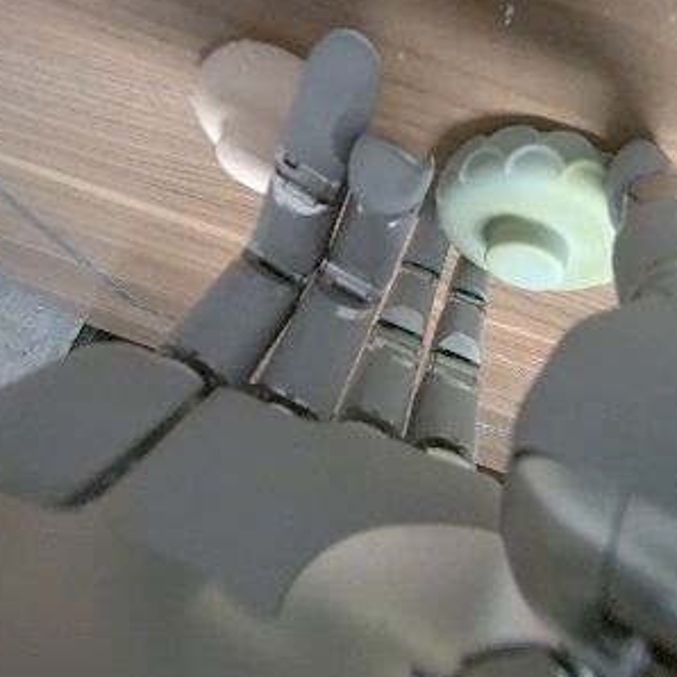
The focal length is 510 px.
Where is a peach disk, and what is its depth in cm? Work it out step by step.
Pixel: (244, 96)
Opposite edges: (219, 163), (259, 42)
Size in pixels = √((259 - 219)² + (163 - 42)²) = 127 px
True size ≈ 3.5 cm
Depth = focal length × true size / size in pixels = 510 × 3.5 / 127 = 14.1 cm
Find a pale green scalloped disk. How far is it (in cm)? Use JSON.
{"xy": [523, 210], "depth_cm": 13.3}
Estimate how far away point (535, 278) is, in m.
0.14
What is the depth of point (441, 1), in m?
0.12
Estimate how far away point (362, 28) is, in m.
0.13
